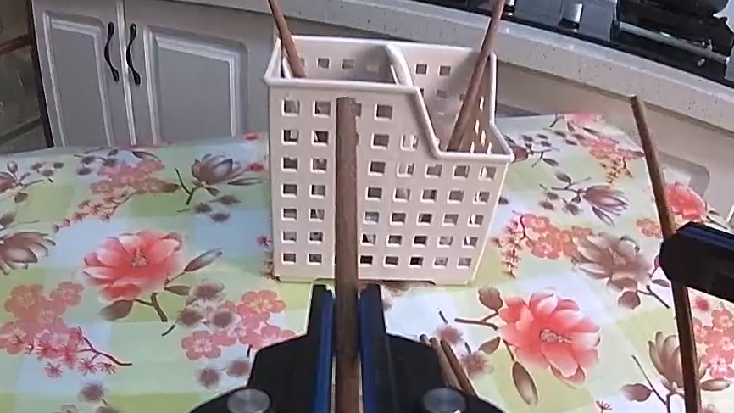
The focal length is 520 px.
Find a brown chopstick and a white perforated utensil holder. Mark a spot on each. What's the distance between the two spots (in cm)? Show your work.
Brown chopstick: pixel (275, 8), depth: about 32.9 cm
White perforated utensil holder: pixel (426, 203), depth: about 32.0 cm
Difference across the image: about 15.8 cm
Depth difference = 32.9 - 32.0 = 0.9 cm
Total distance = sqrt(difference across the image^2 + depth difference^2) = sqrt(15.8^2 + 0.9^2) = 15.8 cm
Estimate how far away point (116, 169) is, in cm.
46.0
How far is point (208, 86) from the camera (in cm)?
93.3
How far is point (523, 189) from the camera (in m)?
0.480
